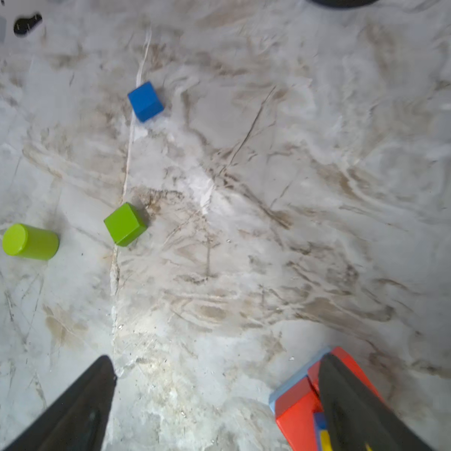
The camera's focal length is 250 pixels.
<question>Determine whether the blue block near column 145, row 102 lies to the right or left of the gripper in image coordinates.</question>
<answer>Left</answer>
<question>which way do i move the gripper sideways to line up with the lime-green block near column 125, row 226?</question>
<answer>Left</answer>
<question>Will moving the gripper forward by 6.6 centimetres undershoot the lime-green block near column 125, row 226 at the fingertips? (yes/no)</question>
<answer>Yes</answer>
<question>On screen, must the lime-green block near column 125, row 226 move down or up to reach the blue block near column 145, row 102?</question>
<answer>Up</answer>
